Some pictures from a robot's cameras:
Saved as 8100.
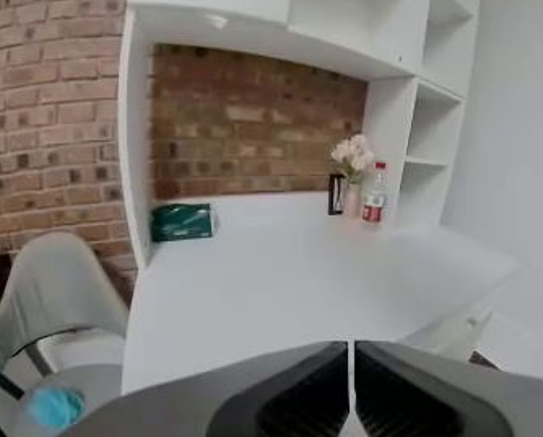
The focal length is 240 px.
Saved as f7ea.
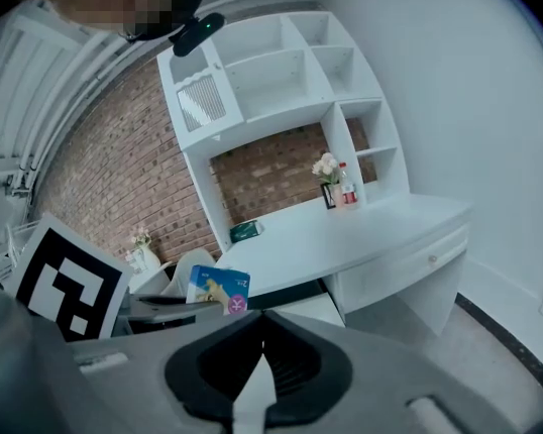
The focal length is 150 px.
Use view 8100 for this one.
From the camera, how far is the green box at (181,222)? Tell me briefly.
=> 68.1 centimeters or so.
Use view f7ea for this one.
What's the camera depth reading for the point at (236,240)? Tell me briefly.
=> About 82.2 centimeters from the camera.
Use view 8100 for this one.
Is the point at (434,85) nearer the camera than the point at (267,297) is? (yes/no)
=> no
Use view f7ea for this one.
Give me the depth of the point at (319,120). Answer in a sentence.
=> The point at (319,120) sits about 81.0 centimeters away.
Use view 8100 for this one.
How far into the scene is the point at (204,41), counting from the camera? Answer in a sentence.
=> That's 57.8 centimeters.
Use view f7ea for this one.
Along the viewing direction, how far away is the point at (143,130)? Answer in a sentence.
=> It's roughly 85.0 centimeters from the lens.
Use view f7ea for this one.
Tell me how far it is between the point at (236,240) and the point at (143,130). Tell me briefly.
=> About 109.3 centimeters.
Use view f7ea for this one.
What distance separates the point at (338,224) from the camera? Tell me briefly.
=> Somewhere near 59.1 centimeters.
